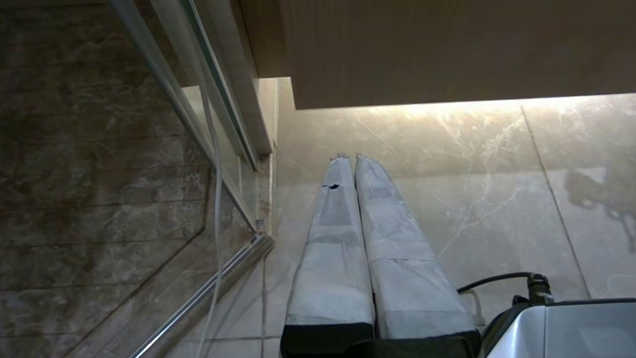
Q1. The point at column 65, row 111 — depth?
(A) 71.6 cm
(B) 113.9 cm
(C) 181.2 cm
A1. A

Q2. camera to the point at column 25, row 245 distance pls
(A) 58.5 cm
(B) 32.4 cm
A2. A

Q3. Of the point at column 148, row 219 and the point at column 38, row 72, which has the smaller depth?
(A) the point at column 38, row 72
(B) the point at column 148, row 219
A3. B

